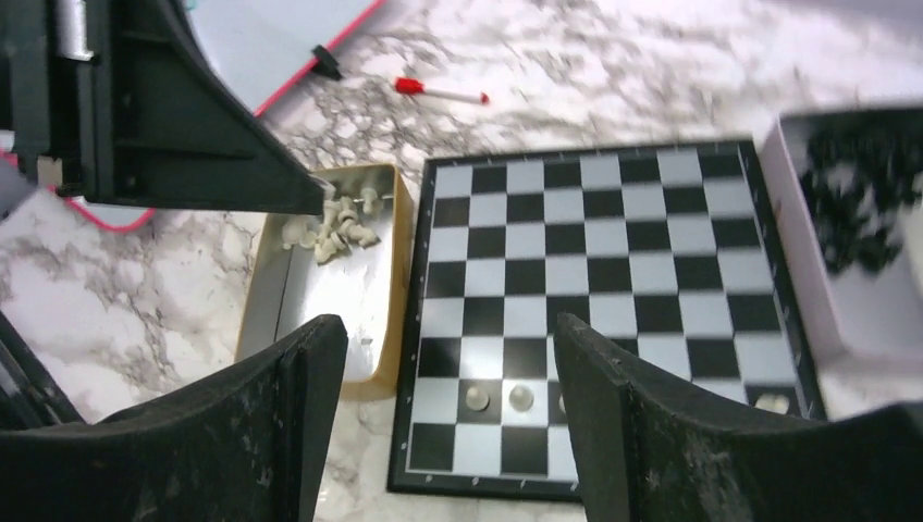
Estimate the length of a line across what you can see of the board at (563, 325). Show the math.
True size ≈ 27.8 cm
Edges: (405, 335), (797, 312)
Size in pixels = √((797 - 405)² + (335 - 312)²) = 393 px
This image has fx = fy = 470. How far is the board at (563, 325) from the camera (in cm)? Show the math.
Distance = focal length · true size / size in pixels = 470 · 27.8 / 393 = 33.2 cm
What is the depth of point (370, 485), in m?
0.336
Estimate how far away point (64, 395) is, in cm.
41.8
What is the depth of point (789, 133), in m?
0.375
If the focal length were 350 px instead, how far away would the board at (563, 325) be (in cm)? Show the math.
Distance = focal length · true size / size in pixels = 350 · 27.8 / 393 = 24.8 cm
